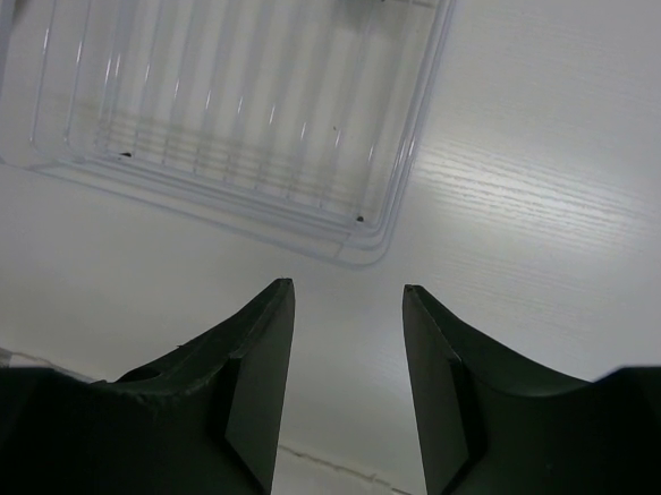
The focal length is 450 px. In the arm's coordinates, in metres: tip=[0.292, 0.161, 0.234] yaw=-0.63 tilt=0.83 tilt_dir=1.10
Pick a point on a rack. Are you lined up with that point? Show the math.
Rack: pixel (231, 99)
Where the gripper would land if it went straight down: (396, 241)
Offset right in the image ≈ -0.148 m
Offset up in the image ≈ 0.130 m
Image right, in the arm's axes = (cos(yaw), sin(yaw)) = (cos(-0.63), sin(-0.63)) = (0.808, -0.589)
Image up, in the arm's axes = (-sin(yaw), cos(yaw)) = (0.589, 0.808)
Move = offset right × image right + offset up × image up = -0.148 × (0.808, -0.589) + 0.130 × (0.589, 0.808) = (-0.043, 0.192) m
New position = tip + move = (0.292, 0.161) + (-0.043, 0.192) = (0.249, 0.353) m
Distance to move = √((-0.043)² + 0.192²) = 0.197 m
Lined up (within 0.02 m)? 0.197 ≥ 0.02, so no
